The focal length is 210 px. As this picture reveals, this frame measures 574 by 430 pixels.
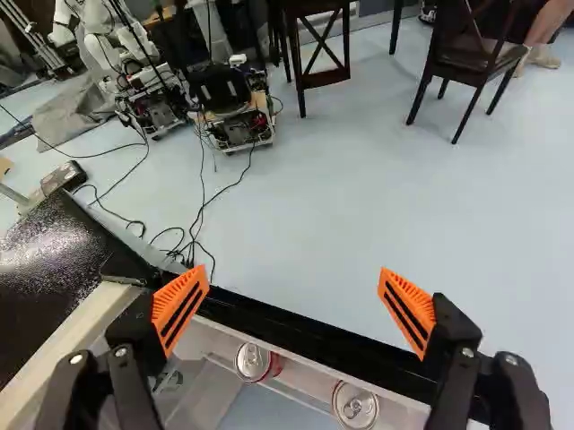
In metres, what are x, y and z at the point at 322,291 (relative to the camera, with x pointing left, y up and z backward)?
(-0.127, -0.324, -1.039)

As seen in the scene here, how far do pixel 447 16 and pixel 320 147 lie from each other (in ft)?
3.045

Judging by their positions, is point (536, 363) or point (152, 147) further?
point (152, 147)

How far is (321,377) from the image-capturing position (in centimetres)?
33.9

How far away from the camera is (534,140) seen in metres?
1.317

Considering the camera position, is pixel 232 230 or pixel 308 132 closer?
pixel 232 230

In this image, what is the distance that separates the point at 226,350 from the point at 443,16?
5.343ft

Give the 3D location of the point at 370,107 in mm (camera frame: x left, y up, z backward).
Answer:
(-619, 969, -1775)

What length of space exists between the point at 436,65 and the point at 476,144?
0.558m

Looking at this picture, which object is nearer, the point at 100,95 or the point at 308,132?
the point at 308,132

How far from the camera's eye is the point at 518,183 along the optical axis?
3.849 ft

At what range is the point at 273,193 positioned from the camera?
1.443 metres

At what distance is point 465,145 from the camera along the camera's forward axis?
138.4 centimetres

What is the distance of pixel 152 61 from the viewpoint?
1692mm

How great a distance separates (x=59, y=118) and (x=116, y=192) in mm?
1978

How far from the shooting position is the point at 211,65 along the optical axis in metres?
1.248

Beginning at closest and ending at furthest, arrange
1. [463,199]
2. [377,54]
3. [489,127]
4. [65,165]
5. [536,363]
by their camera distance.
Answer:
[536,363], [463,199], [489,127], [65,165], [377,54]

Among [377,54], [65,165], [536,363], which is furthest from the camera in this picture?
[377,54]

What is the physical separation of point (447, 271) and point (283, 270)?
30.76 inches

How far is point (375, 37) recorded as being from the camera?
8.418ft

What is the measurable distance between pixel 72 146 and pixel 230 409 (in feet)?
10.179

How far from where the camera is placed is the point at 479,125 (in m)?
1.460

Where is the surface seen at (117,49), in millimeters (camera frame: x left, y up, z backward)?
(1525, 1493, -1762)
